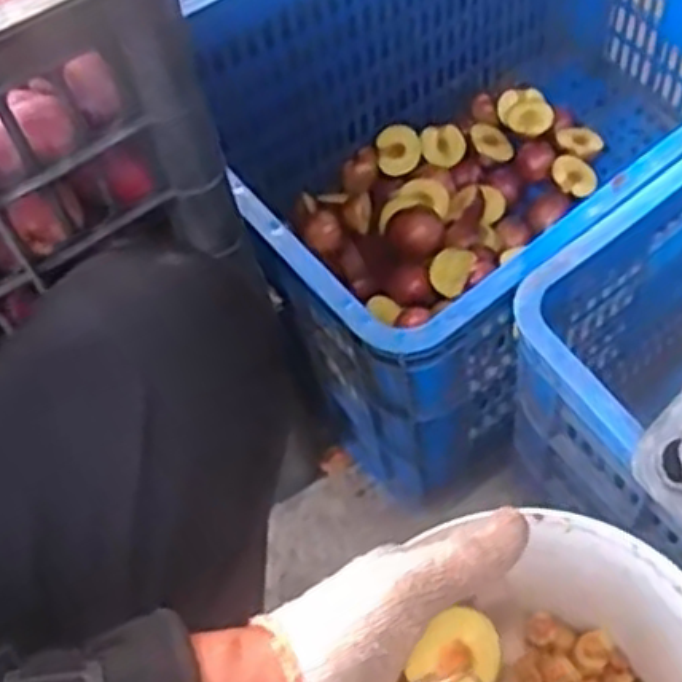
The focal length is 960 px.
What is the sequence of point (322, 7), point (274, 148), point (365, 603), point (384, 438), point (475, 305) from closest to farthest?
point (365, 603), point (475, 305), point (384, 438), point (322, 7), point (274, 148)

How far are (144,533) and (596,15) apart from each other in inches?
31.81

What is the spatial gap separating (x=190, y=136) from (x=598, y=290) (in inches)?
12.21

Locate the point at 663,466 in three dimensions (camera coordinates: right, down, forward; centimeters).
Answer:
(15.2, 5.9, 43.8)

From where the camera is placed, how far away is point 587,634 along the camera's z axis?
70.3 centimetres

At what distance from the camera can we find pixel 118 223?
526 mm

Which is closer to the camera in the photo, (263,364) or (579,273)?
(263,364)

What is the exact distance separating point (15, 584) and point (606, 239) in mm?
404

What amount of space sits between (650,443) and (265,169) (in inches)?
24.48

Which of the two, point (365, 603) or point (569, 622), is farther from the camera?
point (569, 622)

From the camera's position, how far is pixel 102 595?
0.422m

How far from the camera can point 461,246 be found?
89.8 cm

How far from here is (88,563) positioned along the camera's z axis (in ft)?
1.379

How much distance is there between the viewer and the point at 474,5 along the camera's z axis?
0.956m

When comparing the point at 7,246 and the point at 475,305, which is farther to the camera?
the point at 475,305

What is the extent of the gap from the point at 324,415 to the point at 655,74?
51.4 centimetres

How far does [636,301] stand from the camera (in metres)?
0.721

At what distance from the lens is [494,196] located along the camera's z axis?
3.179ft

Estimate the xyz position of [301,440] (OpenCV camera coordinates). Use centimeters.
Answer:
(-3.4, 9.0, 87.1)

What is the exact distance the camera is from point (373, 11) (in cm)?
88.6

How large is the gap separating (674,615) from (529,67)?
67.9cm

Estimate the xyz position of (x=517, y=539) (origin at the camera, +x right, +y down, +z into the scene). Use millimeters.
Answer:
(79, 89, 420)

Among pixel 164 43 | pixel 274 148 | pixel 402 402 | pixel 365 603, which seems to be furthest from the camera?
pixel 274 148
